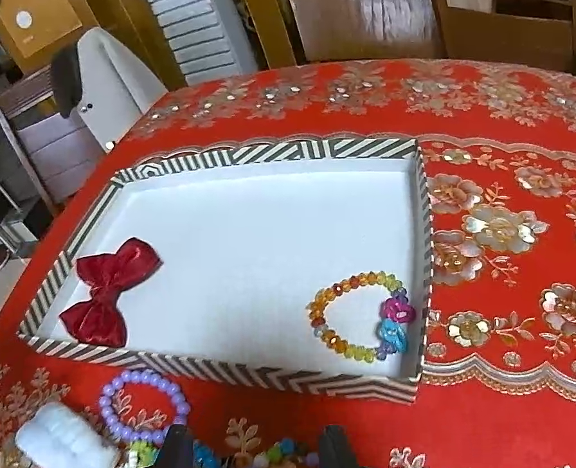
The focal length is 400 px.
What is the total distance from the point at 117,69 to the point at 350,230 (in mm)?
794

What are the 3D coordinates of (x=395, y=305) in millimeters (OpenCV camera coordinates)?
(71, 44, 251)

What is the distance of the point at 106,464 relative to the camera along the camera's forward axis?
0.20 metres

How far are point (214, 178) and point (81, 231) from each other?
15.0 cm

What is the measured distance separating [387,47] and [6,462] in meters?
1.09

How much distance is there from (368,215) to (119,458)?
0.885ft

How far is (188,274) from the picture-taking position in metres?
0.33

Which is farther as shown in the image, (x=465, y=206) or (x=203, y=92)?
(x=203, y=92)

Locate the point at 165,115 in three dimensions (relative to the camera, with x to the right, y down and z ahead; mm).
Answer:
(-195, -206, 624)

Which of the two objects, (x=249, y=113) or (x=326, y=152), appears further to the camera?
(x=249, y=113)

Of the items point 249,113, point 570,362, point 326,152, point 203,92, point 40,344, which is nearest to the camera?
point 570,362

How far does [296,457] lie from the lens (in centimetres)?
20.3

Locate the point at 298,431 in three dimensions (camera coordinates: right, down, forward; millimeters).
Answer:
(8, 117, 215)

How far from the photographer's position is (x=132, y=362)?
0.829ft

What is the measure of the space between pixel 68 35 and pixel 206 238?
1073 millimetres

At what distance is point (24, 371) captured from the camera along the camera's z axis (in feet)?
0.99

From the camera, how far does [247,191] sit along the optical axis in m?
0.39

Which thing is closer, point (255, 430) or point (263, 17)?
point (255, 430)

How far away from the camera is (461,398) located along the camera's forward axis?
0.21m

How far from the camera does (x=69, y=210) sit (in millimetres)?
491

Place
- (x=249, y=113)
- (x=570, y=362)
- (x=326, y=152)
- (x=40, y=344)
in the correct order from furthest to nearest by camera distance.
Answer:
(x=249, y=113), (x=326, y=152), (x=40, y=344), (x=570, y=362)

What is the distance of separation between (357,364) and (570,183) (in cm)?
29.0

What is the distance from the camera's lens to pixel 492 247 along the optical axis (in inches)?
11.18
